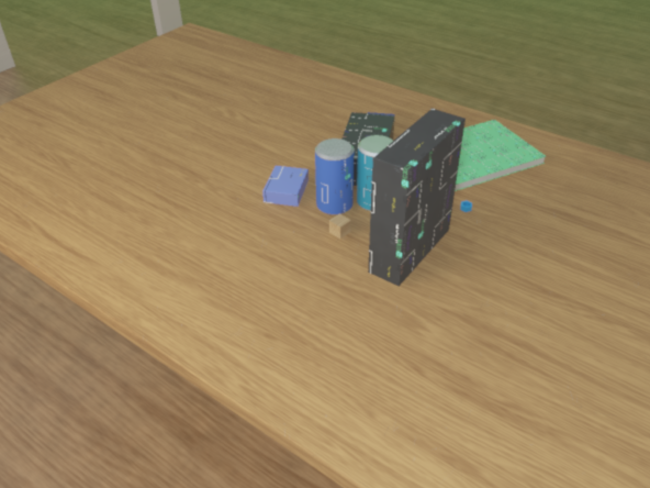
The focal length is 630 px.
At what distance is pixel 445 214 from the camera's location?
103.2 centimetres

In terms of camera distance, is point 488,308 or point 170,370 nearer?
point 488,308

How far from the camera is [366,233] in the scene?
3.538ft

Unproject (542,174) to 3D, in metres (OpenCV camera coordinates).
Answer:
(0.417, -0.133, 1.206)

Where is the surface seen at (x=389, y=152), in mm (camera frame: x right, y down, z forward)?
(89, -127, 872)

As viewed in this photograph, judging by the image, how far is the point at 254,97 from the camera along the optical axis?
146.3 cm

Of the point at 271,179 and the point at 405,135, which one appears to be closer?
the point at 405,135

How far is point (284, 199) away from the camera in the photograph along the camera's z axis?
113.4cm

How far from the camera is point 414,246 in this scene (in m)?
0.97

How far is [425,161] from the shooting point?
34.35 inches

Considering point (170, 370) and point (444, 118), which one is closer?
point (444, 118)

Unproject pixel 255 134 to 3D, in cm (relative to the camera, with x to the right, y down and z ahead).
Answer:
(-14.9, -23.3, 133.4)

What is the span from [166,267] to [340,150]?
1.142 feet

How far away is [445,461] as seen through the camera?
752mm

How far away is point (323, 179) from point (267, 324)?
11.24 inches

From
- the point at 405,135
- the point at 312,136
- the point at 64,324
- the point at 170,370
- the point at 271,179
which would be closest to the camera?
the point at 405,135

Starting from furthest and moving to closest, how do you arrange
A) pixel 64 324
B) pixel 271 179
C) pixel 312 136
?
pixel 64 324 > pixel 312 136 > pixel 271 179

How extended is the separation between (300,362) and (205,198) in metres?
0.43

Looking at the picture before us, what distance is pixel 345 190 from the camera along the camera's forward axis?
1086mm

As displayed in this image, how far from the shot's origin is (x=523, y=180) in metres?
1.19

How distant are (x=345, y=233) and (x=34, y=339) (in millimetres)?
1081

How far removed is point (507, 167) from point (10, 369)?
1332mm

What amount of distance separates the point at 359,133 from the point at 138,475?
89.5 cm
